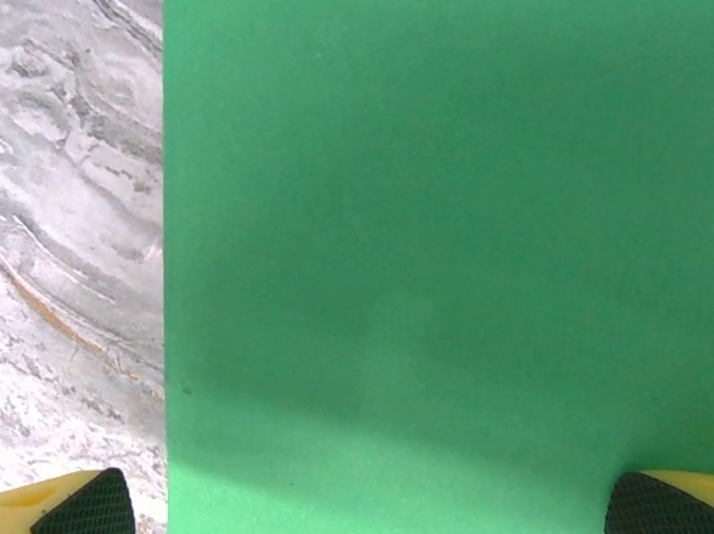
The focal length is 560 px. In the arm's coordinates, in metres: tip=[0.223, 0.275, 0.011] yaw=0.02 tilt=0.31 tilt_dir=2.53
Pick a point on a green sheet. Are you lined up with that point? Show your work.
Green sheet: pixel (497, 187)
Spot straight below the gripper: (388, 469)
Offset right in the picture ~ 0.017 m
Offset up in the picture ~ 0.049 m
Picture right, in the arm's axes = (cos(yaw), sin(yaw)) = (cos(0.02), sin(0.02)) = (1.000, 0.020)
Picture up, in the arm's axes = (-sin(yaw), cos(yaw)) = (-0.020, 1.000)
Move = offset right * picture right + offset up * picture up = 0.017 * (1.000, 0.020) + 0.049 * (-0.020, 1.000) = (0.016, 0.049) m
New position = tip + move = (0.223, 0.275) + (0.016, 0.049) = (0.239, 0.324) m
Distance to move = sqrt(0.016**2 + 0.049**2) = 0.052 m
Lined up (within 0.02 m)? 0.052 >= 0.02, so no
